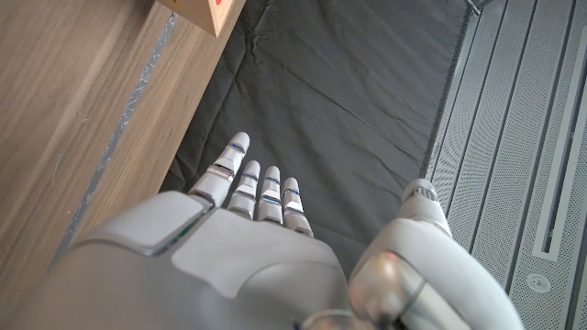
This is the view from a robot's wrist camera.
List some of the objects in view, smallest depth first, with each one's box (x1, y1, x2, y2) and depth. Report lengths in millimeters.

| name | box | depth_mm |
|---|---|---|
| black fabric sheet | [161, 0, 466, 275] | 712 |
| grey perforated metal panel | [472, 0, 572, 287] | 1163 |
| grey perforated metal panel | [448, 0, 535, 250] | 1358 |
| grey perforated metal panel | [433, 0, 506, 213] | 1576 |

